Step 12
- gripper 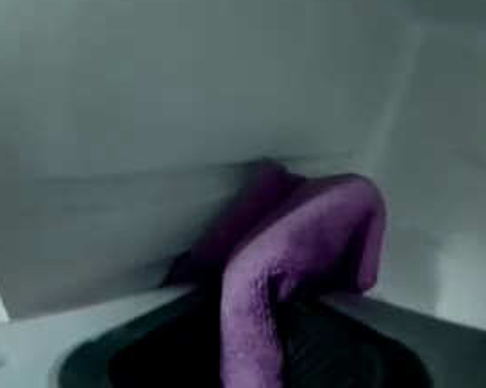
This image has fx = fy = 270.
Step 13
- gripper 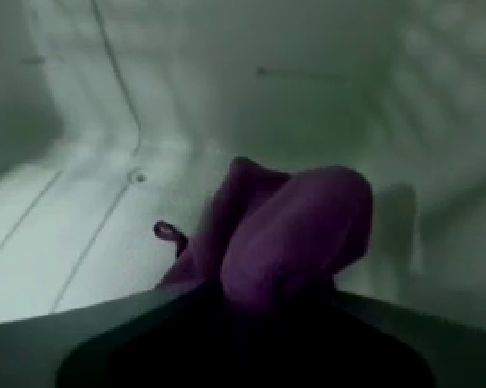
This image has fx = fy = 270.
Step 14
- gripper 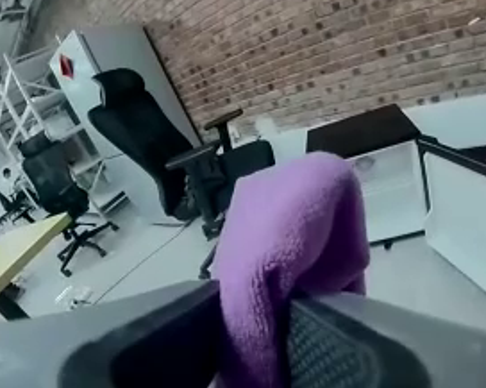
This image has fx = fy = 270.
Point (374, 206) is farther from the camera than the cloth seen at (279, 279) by 96.5 cm.
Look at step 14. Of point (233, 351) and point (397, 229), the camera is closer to point (233, 351).
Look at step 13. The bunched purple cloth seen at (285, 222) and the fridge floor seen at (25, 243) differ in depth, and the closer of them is the bunched purple cloth.
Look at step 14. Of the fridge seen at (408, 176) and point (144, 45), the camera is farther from point (144, 45).
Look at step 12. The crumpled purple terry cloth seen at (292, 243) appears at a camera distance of 9.6 cm.
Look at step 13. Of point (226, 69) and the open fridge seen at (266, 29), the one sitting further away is point (226, 69).
